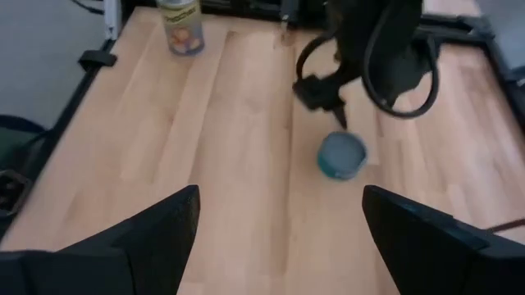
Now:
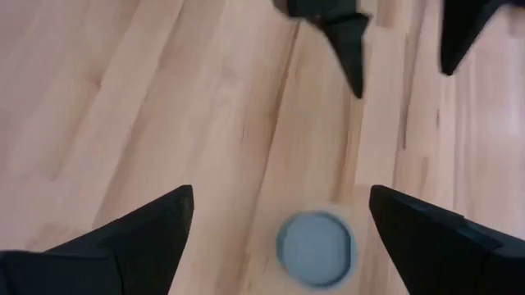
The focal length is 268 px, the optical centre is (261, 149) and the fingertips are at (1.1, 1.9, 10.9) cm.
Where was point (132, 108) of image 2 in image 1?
[196, 132]
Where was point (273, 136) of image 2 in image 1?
[291, 138]
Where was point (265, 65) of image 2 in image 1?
[277, 98]
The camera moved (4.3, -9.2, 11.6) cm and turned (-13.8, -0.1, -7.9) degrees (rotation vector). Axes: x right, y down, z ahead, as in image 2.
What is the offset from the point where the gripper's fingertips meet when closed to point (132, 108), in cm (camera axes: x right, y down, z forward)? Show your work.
Match in image 1: (196, 132)
Lens distortion: small
Corrected for the turn = (196, 132) rotated by (13.8, 0.1, 7.9) degrees = (201, 56)
Shift in x = 201 - 132 = 69 px
Pixels from centre = 201 - 261 = -60 px
Depth = (focal length × move right - pixels from centre × move ahead) / shift = (268 × 4.3 - (-60) × 11.6) / 69 = (1152.4 - (-696)) / 69 = 1848.4 / 69 = 26.8 cm
Right of the camera = (x - centre x) × depth / focal length = (132 - 261) × 26.8 / 268 = -12.9 cm
Down from the camera = (y - centre y) × depth / focal length = (108 - 149) × 26.8 / 268 = -4.1 cm
Offset = (right, down, depth) - fingertips = (-12.9, -4.1, 26.8) - (1.1, 1.9, 10.9) = (-14.0, -6.0, 15.9) cm
Between the fingers? no
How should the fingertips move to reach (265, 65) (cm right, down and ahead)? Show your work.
Match in image 1: (277, 98)
Lens distortion: small
Corrected for the turn = (277, 98) rotated by (13.8, 0.1, 7.9) degrees = (291, 30)
Shift in y = 30 - 65 = -35 px
Pixels from centre = 30 - 149 = -119 px
Depth = (focal length × move down - pixels from centre × move ahead) / shift = (268 × (-9.2) - (-119) × 11.6) / (-35) = (-2465.6 - (-1380.4)) / (-35) = -1085.2 / (-35) = 31.0 cm
Right of the camera = (x - centre x) × depth / focal length = (265 - 261) × 31.0 / 268 = 0.5 cm
Down from the camera = (y - centre y) × depth / focal length = (65 - 149) × 31.0 / 268 = -9.7 cm
Offset = (right, down, depth) - fingertips = (0.5, -9.7, 31.0) - (1.1, 1.9, 10.9) = (-0.6, -11.6, 20.1) cm
Between the fingers? no
